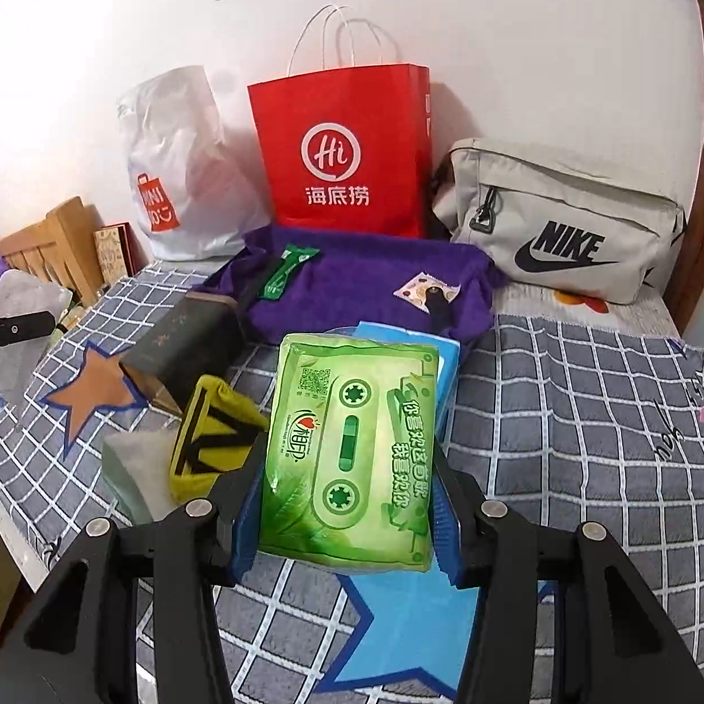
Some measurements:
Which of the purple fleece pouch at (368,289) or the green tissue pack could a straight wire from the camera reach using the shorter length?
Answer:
the green tissue pack
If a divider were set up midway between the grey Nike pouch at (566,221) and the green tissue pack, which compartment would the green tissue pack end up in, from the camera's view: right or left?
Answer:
left
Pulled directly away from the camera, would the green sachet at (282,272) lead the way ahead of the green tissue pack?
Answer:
yes
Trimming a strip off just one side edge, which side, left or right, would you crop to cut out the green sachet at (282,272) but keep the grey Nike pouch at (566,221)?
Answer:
left
